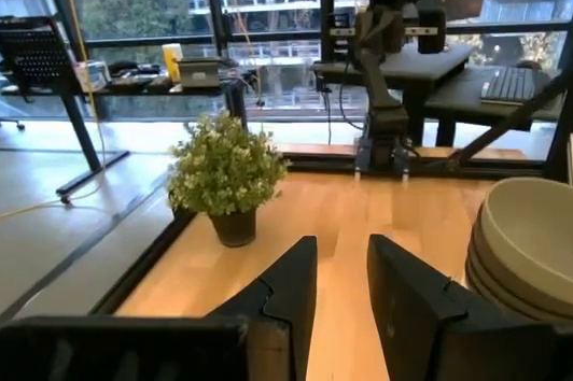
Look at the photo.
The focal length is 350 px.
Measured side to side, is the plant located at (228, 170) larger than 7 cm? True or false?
true

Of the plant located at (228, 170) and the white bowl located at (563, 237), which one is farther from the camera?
Ranking the white bowl located at (563, 237) and the plant located at (228, 170) by depth, the farther comes out as the plant.

